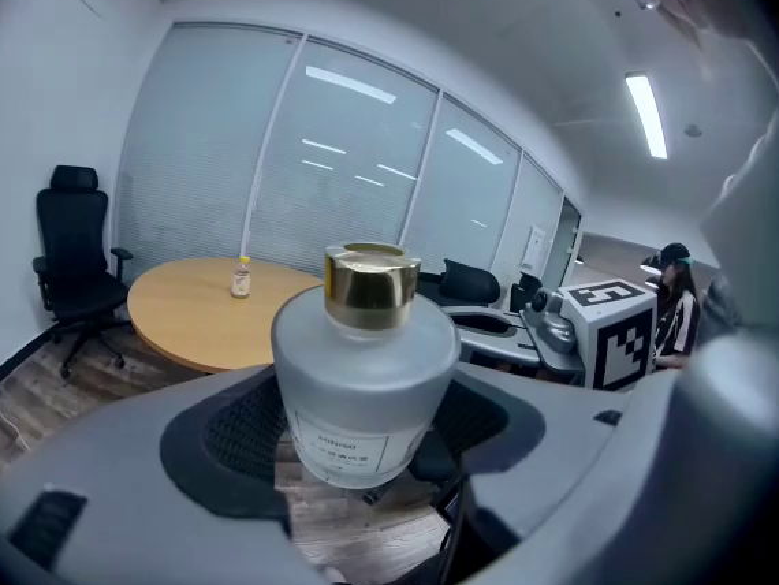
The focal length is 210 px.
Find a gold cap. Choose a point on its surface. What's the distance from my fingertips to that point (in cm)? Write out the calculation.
Where the fingertips would meet: pixel (374, 359), depth ≈ 11.0 cm
Gold cap: pixel (371, 284), depth ≈ 4.9 cm
Forward = object depth - fingertip depth = 4.9 - 11.0 = -6.1 cm
Right of the fingertips ≈ -0.5 cm
Down from the fingertips ≈ -4.8 cm
Total distance = sqrt(forward^2 + right^2 + down^2) = sqrt((-6.1)^2 + (-0.5)^2 + (-4.8)^2) = 7.8 cm
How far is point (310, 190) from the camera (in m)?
1.30
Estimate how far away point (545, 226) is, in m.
2.02
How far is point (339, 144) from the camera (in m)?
1.26
